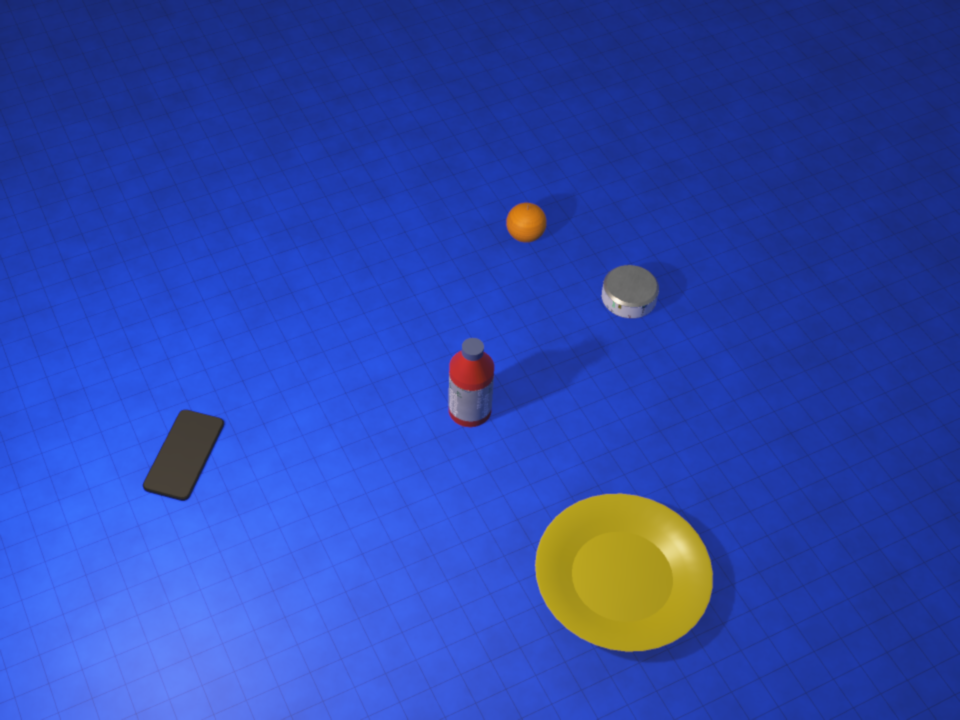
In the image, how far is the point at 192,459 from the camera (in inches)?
73.08

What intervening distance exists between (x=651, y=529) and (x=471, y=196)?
2.213 feet

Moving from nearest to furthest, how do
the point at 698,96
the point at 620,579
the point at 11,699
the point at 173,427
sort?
the point at 11,699
the point at 620,579
the point at 173,427
the point at 698,96

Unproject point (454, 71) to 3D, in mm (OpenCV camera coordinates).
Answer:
(-45, -513, 2384)

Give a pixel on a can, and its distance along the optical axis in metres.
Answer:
[630, 291], 2.036 metres

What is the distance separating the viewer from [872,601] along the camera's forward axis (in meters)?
1.766

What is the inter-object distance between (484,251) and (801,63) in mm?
747

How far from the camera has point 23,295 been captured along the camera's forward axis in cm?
203.6

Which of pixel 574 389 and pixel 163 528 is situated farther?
pixel 574 389

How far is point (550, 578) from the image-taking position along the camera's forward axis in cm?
175.4

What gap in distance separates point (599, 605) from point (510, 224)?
0.652 m

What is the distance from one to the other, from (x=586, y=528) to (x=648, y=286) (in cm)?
42.7

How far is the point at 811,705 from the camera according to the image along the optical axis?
65.91 inches

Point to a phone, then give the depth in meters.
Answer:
(183,455), 1.860 meters

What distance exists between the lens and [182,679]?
1.667 meters

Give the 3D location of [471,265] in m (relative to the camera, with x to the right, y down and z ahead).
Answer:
(-0.013, -0.148, 2.104)

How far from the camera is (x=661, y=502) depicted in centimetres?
184.9

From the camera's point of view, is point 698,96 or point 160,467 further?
point 698,96

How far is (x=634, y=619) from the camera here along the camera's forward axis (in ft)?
5.689
